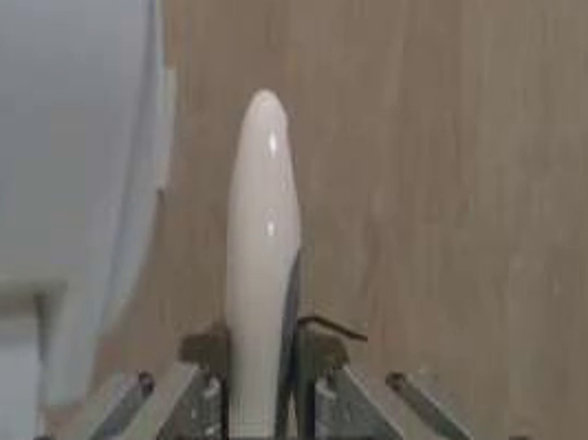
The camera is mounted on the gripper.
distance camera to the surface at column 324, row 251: 0.58m.
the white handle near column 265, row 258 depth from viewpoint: 0.18m.
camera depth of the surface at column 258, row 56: 0.62m.
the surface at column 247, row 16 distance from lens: 0.63m.
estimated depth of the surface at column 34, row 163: 0.27m.
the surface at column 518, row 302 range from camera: 0.50m.
